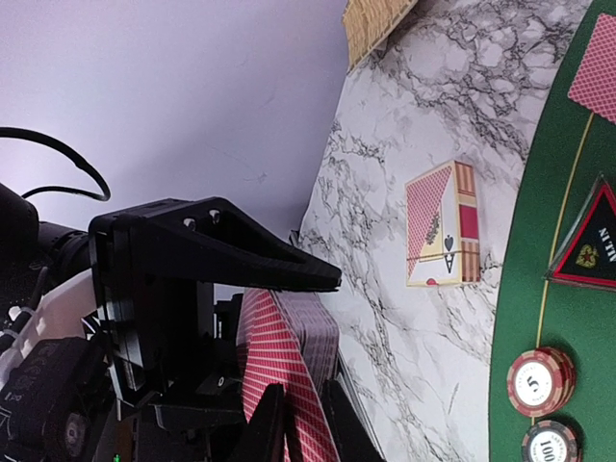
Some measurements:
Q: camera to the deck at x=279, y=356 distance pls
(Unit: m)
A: Around 0.101 m.
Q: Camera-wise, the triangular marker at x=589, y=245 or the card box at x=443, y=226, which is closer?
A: The triangular marker.
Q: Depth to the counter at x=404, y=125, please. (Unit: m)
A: The camera is 0.322 m from the counter at x=404, y=125.
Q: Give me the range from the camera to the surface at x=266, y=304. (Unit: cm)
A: Estimated at 12.2 cm.
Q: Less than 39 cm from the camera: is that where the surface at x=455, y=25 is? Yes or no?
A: Yes.
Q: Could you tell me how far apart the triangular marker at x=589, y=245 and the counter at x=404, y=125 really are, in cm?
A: They're about 22.9 cm apart.
